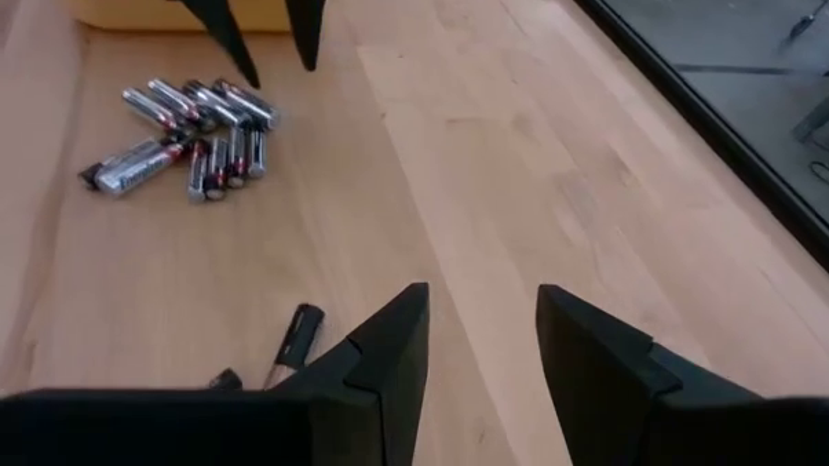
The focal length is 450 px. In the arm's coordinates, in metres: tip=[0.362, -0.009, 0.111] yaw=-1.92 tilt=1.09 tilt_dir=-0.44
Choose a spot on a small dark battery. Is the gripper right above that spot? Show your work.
Small dark battery: pixel (237, 168)
Spot straight below the gripper: (421, 439)
Error right in the picture ≈ -0.114 m
Error up in the picture ≈ 0.136 m
Picture right, in the arm's axes = (cos(yaw), sin(yaw)) = (cos(-1.92), sin(-1.92)) = (-0.342, -0.940)
Picture up, in the arm's axes = (-sin(yaw), cos(yaw)) = (0.940, -0.342)
Move = error right × picture right + error up × picture up = -0.114 × (-0.342, -0.940) + 0.136 × (0.940, -0.342) = (0.167, 0.061) m
New position = tip + move = (0.362, -0.009) + (0.167, 0.061) = (0.529, 0.052) m
Distance to move = √(0.167² + 0.061²) = 0.178 m
Lined up (within 0.02 m)? 0.178 ≥ 0.02, so no
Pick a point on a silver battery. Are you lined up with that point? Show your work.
Silver battery: pixel (240, 98)
Spot straight below the gripper: (421, 439)
Error right in the picture ≈ -0.129 m
Error up in the picture ≈ 0.193 m
Picture right, in the arm's axes = (cos(yaw), sin(yaw)) = (cos(-1.92), sin(-1.92)) = (-0.342, -0.940)
Picture up, in the arm's axes = (-sin(yaw), cos(yaw)) = (0.940, -0.342)
Move = error right × picture right + error up × picture up = -0.129 × (-0.342, -0.940) + 0.193 × (0.940, -0.342) = (0.226, 0.055) m
New position = tip + move = (0.362, -0.009) + (0.226, 0.055) = (0.588, 0.046) m
Distance to move = √(0.226² + 0.055²) = 0.233 m
Lined up (within 0.02 m)? 0.233 ≥ 0.02, so no
